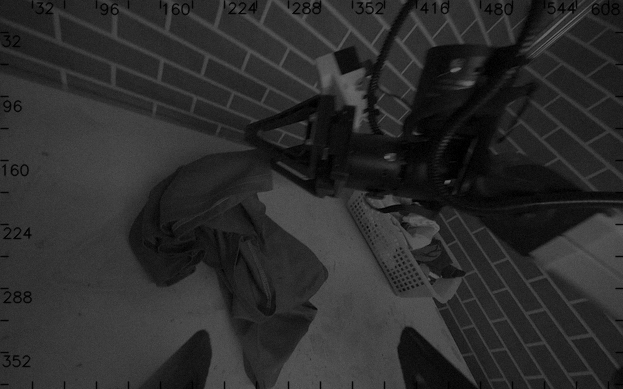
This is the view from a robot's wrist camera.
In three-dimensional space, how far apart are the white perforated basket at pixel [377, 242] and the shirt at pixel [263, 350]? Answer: 397mm
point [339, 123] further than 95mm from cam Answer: yes
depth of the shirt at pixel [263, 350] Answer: 306mm
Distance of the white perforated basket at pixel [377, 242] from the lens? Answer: 591mm
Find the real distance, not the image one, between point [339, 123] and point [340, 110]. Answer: 12mm
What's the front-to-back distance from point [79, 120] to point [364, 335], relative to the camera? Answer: 110mm
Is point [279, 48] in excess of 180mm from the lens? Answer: yes
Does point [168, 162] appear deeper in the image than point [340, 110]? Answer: yes
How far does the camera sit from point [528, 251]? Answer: 162mm
